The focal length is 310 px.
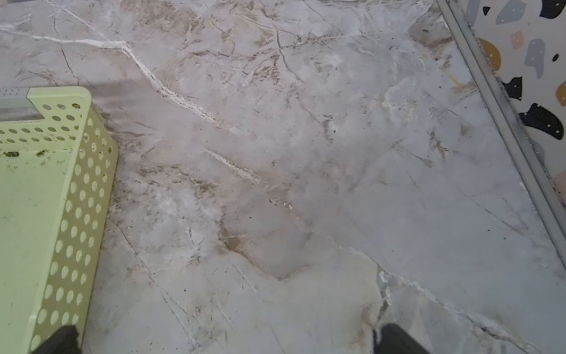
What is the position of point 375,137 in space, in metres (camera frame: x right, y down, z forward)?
(0.092, -0.039, 0.346)

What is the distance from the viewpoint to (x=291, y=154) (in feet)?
1.093

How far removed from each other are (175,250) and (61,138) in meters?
0.172

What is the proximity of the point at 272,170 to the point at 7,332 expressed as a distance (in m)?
0.280

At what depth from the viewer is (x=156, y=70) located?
372mm

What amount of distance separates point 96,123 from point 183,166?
0.094 metres

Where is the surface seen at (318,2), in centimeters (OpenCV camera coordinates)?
(4.5, -22.0, 42.7)

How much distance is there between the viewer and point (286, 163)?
329 millimetres

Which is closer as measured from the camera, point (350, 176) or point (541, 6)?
point (350, 176)

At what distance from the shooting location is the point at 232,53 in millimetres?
386

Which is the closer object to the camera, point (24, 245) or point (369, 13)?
point (24, 245)

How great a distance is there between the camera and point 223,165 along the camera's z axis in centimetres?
32.4

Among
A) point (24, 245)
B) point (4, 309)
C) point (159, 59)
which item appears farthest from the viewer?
point (159, 59)

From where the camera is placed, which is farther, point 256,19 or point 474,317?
point 256,19

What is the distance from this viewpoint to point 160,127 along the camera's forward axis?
33.9 cm

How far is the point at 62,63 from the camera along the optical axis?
0.371m

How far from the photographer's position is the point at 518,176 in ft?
1.097

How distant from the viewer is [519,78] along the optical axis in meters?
0.417

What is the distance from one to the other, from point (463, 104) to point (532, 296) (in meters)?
0.176

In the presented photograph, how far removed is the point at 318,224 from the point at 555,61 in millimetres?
299

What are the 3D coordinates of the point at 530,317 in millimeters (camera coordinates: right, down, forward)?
(188, 101, 286)

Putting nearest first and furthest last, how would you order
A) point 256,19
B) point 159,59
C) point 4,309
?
point 4,309 < point 159,59 < point 256,19
